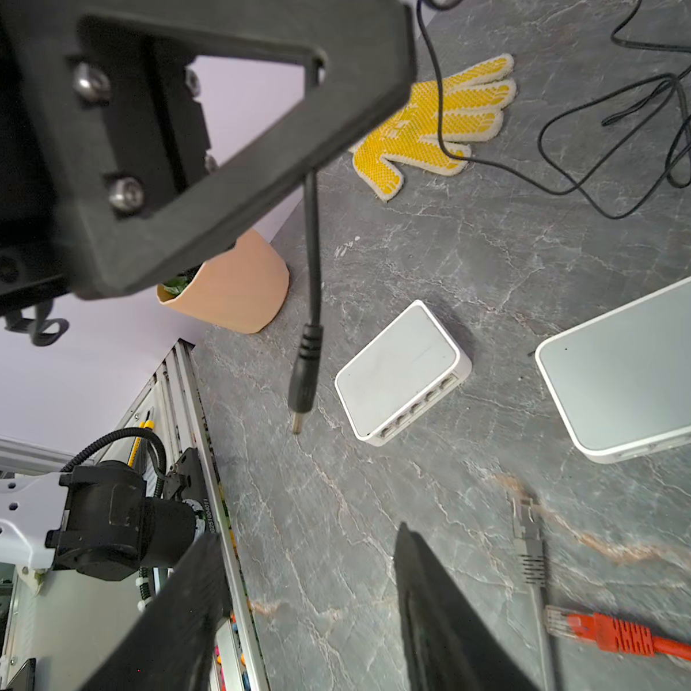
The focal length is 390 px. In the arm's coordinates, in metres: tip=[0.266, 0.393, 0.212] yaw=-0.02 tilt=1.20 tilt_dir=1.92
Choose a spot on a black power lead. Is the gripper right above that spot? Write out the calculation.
Black power lead: pixel (668, 82)
Spot straight below the gripper: (542, 582)
Offset right in the picture ≈ 0.172 m
Offset up in the picture ≈ 0.276 m
Picture right, in the arm's axes = (cos(yaw), sin(yaw)) = (cos(-0.02), sin(-0.02)) = (1.000, -0.020)
Picture up, in the arm's axes = (-sin(yaw), cos(yaw)) = (0.020, 1.000)
Move = offset right × picture right + offset up × picture up = 0.172 × (1.000, -0.020) + 0.276 × (0.020, 1.000) = (0.178, 0.273) m
Target = tip + move = (0.266, 0.393) + (0.178, 0.273) = (0.444, 0.666) m
Distance to move = √(0.178² + 0.273²) = 0.326 m
Lined up (within 0.02 m)? 0.326 ≥ 0.02, so no
